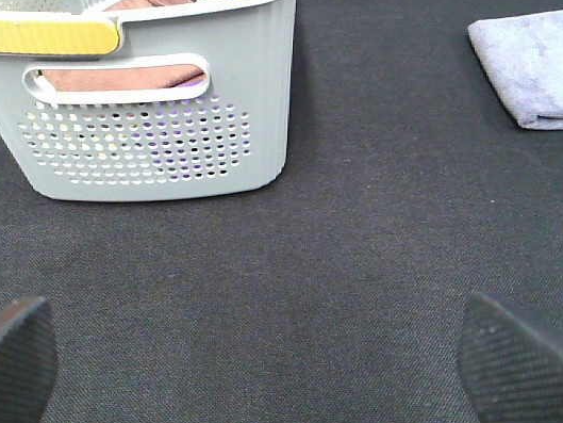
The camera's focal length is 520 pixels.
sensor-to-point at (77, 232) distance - 426 mm.
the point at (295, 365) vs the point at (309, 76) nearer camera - The point at (295, 365).
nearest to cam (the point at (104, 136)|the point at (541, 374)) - The point at (541, 374).
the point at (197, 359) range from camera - 361 mm.
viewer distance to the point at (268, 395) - 347 mm.
